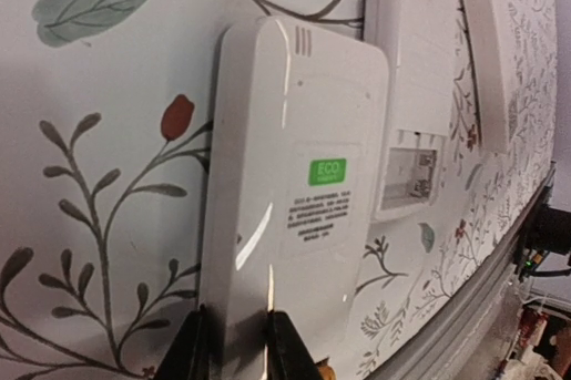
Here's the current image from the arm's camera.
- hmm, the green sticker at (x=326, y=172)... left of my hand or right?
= right
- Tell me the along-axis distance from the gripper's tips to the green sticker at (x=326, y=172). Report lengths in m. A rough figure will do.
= 0.02
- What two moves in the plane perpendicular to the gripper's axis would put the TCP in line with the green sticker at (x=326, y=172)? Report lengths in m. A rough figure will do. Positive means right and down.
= 0.02, -0.04
